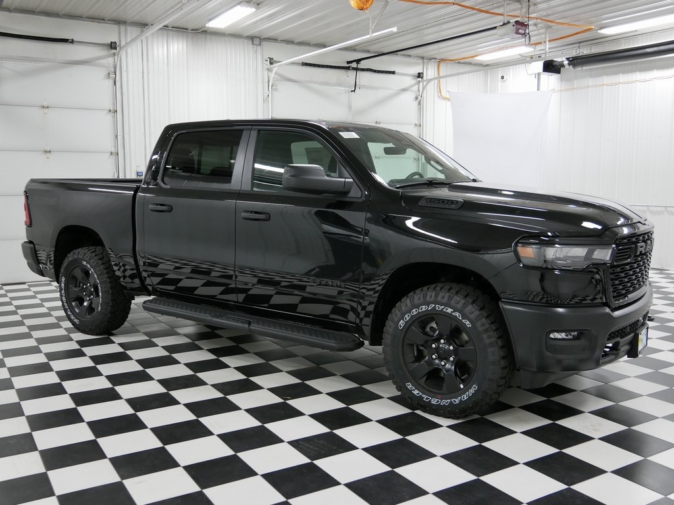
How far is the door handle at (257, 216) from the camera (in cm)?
479.1
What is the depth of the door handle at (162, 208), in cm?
538.9
